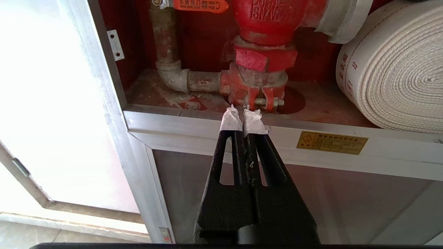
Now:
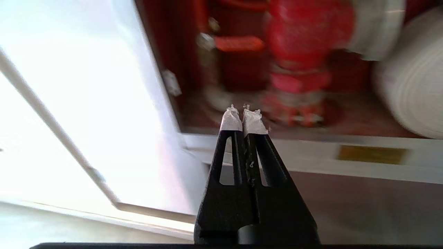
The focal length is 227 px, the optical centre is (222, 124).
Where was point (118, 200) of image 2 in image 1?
[48, 197]
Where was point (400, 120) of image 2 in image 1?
[360, 108]
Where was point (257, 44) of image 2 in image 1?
[221, 6]
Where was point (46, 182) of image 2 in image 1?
out of view
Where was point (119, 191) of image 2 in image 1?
[50, 186]
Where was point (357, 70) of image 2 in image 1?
[320, 60]
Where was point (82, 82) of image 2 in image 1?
[0, 46]
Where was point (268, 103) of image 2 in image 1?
[228, 83]
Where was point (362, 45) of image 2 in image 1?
[332, 25]
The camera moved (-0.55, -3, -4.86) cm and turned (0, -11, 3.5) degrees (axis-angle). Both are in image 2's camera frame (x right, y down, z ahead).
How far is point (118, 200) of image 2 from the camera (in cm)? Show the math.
Match in image 1: (48, 197)
Lens distortion: small
Corrected for the turn = (48, 197) rotated by (0, 11, -3.5) degrees = (113, 197)
Shift in x = 113 − 118 = -5 px, too small to triangulate
Depth by eye ≈ 122.1 cm
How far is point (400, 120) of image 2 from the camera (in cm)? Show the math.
Match in image 1: (360, 108)
Lens distortion: small
Corrected for the turn = (360, 108) rotated by (0, 11, -3.5) degrees = (427, 94)
Shift in x = 427 − 400 = 27 px
Pixels from centre = 427 − 222 = 205 px
Depth = (focal length × move right − pixels from centre × move ahead) / shift = (227 × (-0.55) − 205 × (-4.86)) / 27 = (-124.85 − (-996.3)) / 27 = 871.45 / 27 = 32.3 cm
